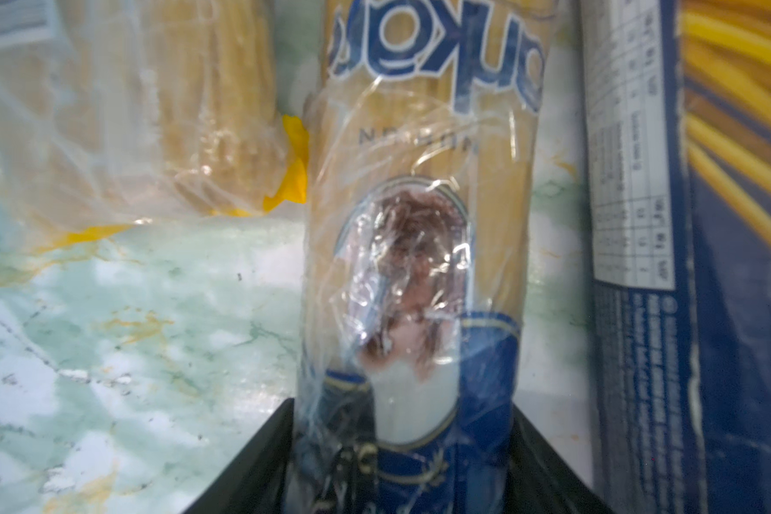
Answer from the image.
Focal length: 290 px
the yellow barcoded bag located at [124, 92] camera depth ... 2.4 inches.
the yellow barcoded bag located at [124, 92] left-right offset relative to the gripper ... Left: 2.2 inches.
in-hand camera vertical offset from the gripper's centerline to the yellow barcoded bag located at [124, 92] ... Up: 3.4 inches.
